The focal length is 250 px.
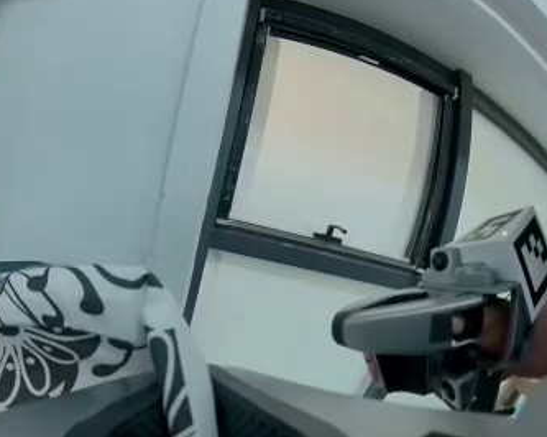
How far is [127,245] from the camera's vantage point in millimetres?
489

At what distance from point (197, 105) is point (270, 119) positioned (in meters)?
0.436

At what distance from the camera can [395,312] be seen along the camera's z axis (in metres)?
0.164

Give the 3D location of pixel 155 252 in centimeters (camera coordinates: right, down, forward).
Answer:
(-25.2, 7.2, 48.9)

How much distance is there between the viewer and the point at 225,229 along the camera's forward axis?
31.83 inches

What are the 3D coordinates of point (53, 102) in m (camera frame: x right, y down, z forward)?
(-0.503, -0.306, 0.419)

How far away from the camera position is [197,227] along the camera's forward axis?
506 mm

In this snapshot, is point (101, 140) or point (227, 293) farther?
point (227, 293)

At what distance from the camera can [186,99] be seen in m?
0.479

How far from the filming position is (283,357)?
0.943m

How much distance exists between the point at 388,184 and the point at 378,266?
1.043 feet

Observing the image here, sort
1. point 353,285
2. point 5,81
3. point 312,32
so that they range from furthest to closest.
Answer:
point 353,285 > point 312,32 > point 5,81

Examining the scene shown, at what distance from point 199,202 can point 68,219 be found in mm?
328

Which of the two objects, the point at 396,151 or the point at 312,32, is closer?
the point at 312,32

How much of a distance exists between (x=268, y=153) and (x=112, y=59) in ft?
1.880

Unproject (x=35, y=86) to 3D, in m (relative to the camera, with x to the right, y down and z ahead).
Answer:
(-0.562, -0.365, 0.400)

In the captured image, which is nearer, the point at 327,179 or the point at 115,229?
the point at 115,229

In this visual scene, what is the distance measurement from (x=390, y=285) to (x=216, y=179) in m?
0.767

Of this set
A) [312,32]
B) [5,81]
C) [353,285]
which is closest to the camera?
[5,81]

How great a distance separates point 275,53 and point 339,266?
0.805 meters

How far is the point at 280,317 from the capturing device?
92.2 cm

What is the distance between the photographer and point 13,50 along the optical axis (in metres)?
0.368

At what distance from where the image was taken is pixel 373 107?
96.6 centimetres
